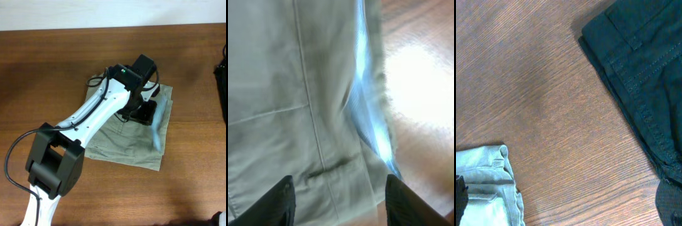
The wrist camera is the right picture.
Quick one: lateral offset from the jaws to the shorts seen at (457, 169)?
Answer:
Left 168 mm
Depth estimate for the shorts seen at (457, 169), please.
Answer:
325 mm
